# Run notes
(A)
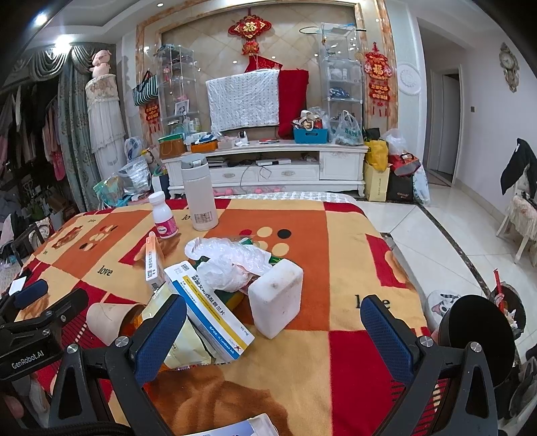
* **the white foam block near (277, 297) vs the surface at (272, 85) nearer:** The white foam block near (277, 297)
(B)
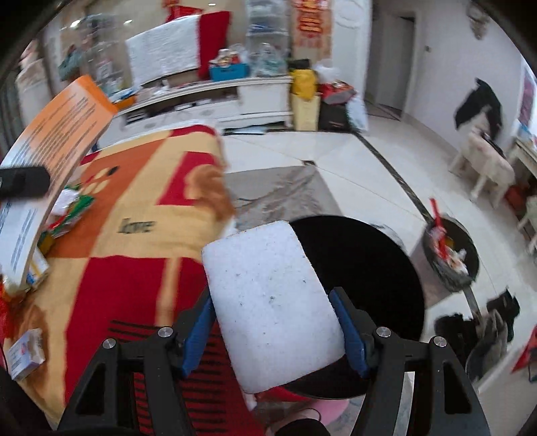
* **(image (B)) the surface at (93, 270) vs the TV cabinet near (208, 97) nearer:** The surface at (93, 270)
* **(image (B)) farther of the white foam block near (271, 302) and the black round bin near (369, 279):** The black round bin
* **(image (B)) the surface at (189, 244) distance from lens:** 20.9 cm
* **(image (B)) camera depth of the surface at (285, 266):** 11.2 cm
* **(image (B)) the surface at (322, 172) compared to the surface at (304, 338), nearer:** The surface at (304, 338)
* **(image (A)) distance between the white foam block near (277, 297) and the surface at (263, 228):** 27.0 cm
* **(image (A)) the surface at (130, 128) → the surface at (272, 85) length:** 179.1 cm
